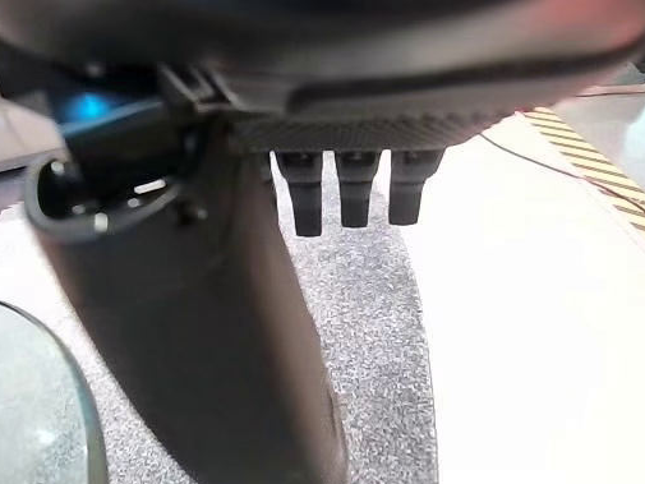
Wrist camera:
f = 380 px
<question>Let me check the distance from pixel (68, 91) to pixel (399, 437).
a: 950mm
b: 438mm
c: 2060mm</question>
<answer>b</answer>
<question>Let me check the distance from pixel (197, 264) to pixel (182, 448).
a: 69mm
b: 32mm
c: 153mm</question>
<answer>b</answer>
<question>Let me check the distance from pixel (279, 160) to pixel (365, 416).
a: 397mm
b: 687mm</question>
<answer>a</answer>
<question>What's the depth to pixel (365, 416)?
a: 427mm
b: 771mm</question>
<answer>a</answer>
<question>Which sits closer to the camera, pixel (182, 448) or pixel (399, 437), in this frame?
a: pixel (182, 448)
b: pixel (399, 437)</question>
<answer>a</answer>
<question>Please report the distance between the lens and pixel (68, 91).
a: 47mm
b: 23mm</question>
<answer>a</answer>
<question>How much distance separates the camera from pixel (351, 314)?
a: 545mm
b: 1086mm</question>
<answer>a</answer>
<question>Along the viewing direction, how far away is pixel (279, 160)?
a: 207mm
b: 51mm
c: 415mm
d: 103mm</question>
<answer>d</answer>
